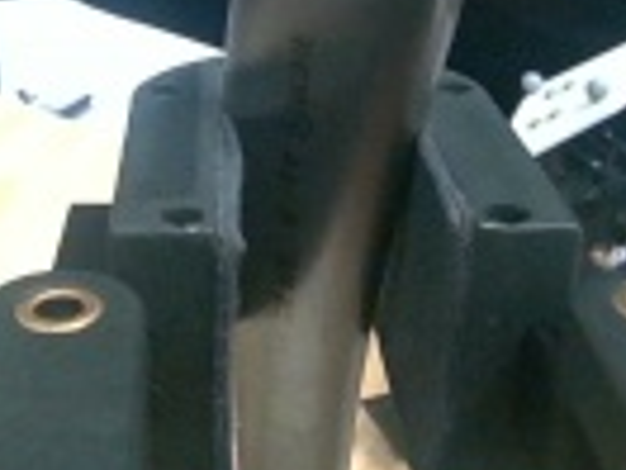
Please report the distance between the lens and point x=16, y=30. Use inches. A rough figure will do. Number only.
64
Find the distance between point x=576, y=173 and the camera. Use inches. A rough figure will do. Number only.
12
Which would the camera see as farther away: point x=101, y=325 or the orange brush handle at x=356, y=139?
Not in the image
